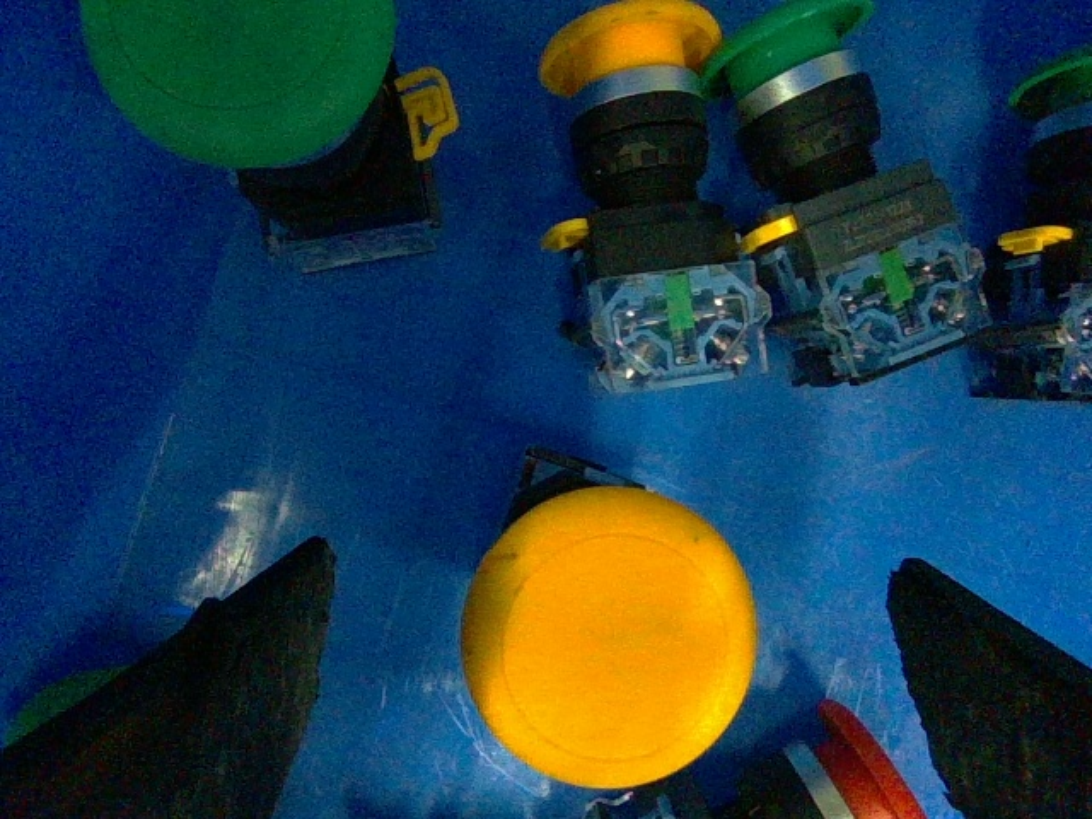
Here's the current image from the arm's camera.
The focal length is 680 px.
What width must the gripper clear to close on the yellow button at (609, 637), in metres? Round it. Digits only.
0.04

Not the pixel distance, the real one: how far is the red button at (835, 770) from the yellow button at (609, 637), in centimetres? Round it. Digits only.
9

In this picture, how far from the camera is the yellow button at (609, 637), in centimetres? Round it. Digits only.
8

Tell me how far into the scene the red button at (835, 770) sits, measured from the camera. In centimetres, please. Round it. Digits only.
14

